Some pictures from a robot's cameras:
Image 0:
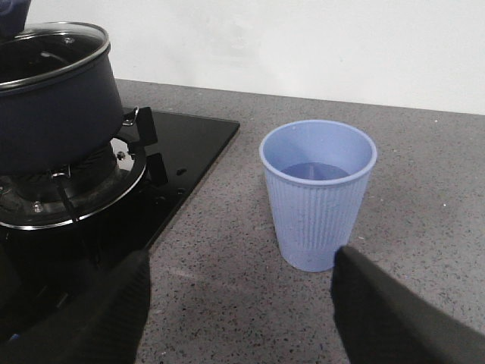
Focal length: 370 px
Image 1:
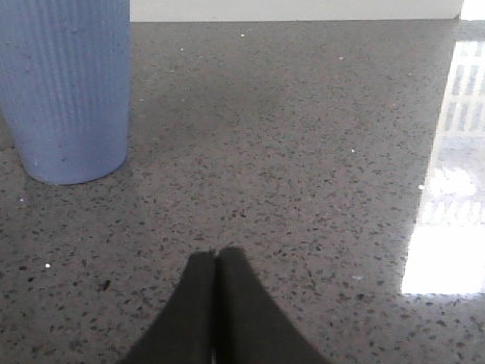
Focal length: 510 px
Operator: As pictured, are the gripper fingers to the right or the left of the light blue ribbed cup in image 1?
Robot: Right.
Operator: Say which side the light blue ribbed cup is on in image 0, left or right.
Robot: Right.
